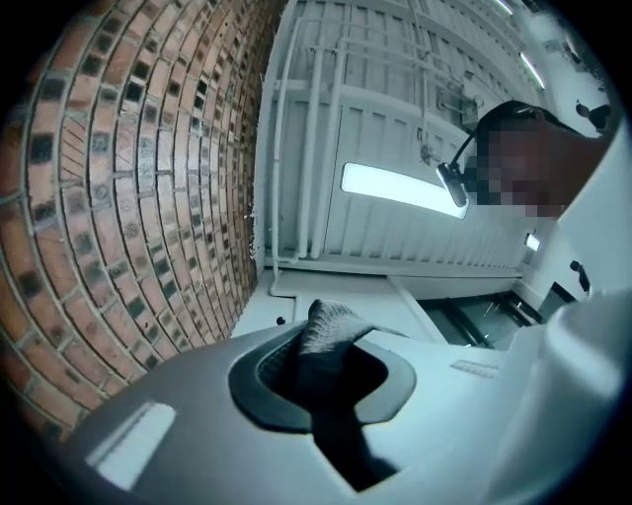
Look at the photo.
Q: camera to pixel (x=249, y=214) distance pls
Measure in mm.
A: Around 936 millimeters.
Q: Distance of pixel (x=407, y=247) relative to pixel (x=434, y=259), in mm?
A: Estimated: 555 millimeters.
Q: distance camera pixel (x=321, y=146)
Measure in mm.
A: It's roughly 1040 millimeters from the lens.
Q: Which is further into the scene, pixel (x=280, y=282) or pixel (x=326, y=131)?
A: That's pixel (x=280, y=282).
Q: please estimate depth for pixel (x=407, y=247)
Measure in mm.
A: The depth is 1635 millimeters.
